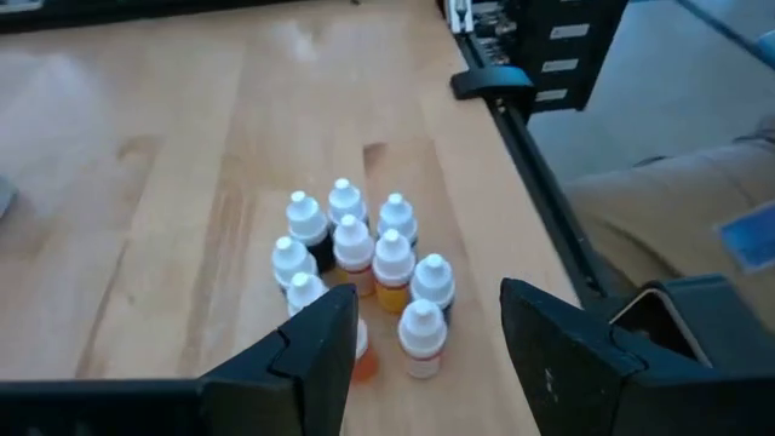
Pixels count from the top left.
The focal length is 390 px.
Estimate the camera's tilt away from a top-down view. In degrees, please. approx. 39°
